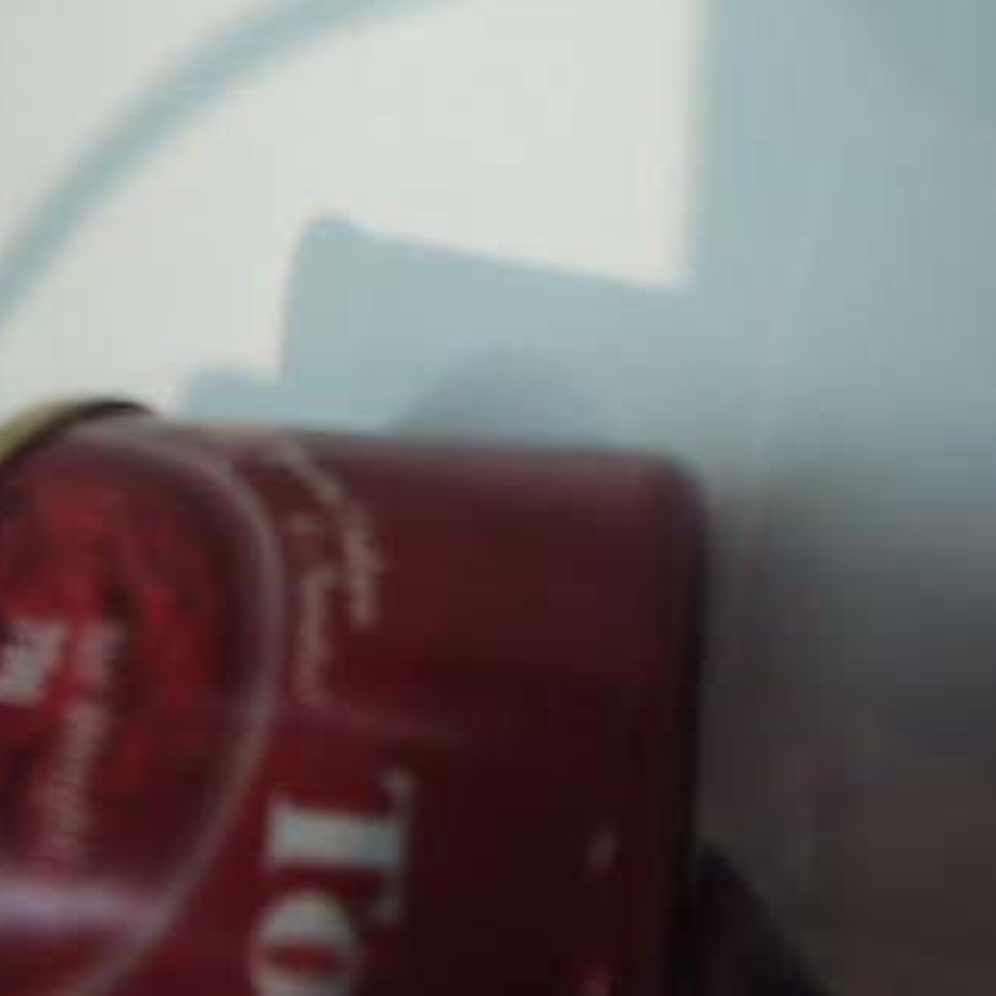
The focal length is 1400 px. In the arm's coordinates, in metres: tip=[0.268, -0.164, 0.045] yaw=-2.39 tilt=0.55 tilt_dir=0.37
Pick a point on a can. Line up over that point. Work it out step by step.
Can: pixel (20, 861)
Spot straight below the gripper: (527, 761)
Gap right in the picture ≈ -0.004 m
Gap up in the picture ≈ 0.019 m (as if seen from straight overhead; perspective puts the point's pixel below the landing spot)
Picture right, in the arm's axes = (cos(yaw), sin(yaw)) = (cos(-2.39), sin(-2.39)) = (-0.731, -0.683)
Picture up, in the arm's axes = (-sin(yaw), cos(yaw)) = (0.683, -0.731)
Move = gap right × picture right + gap up × picture up = -0.004 × (-0.731, -0.683) + 0.019 × (0.683, -0.731) = (0.016, -0.011) m
New position = tip + move = (0.268, -0.164) + (0.016, -0.011) = (0.284, -0.175) m
Length of the move = √(0.016² + (-0.011)²) = 0.019 m
Lined up already (within 0.02 m)? 0.019 < 0.02, so yes
